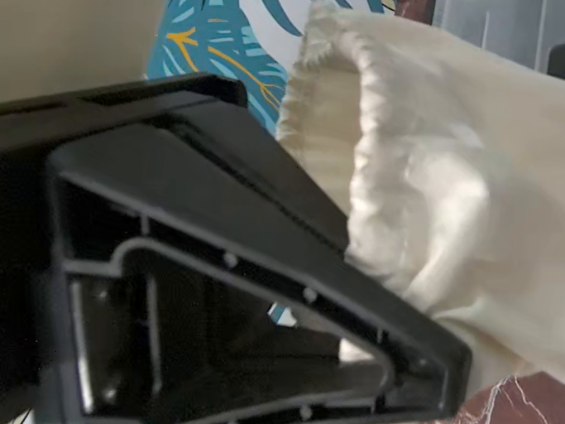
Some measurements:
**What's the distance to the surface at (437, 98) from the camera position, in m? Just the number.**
0.126

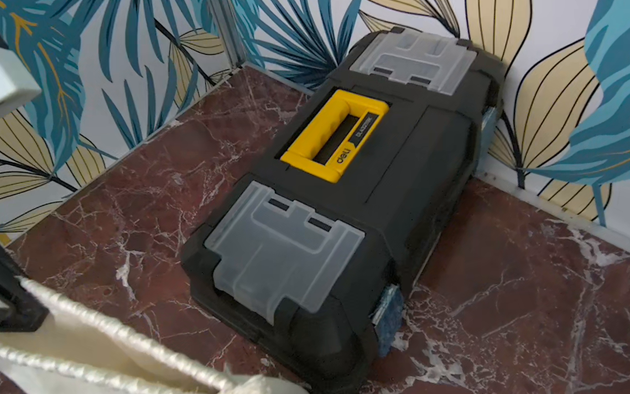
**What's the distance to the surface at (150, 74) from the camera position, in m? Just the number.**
0.793

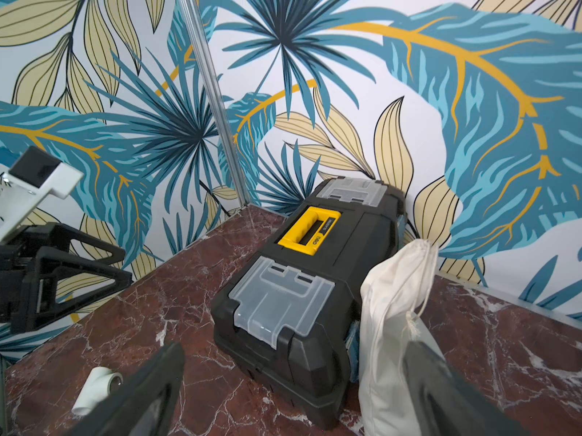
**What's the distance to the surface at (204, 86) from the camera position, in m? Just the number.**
0.770

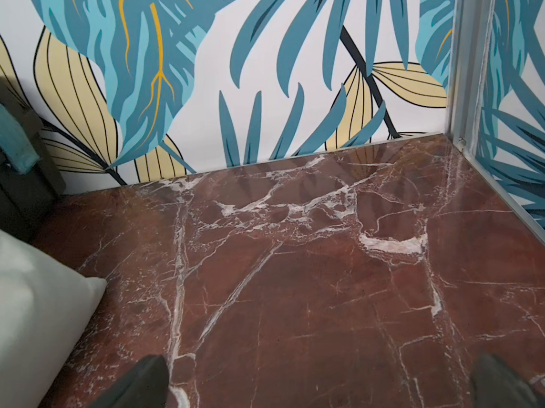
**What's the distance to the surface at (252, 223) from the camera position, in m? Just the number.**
0.378

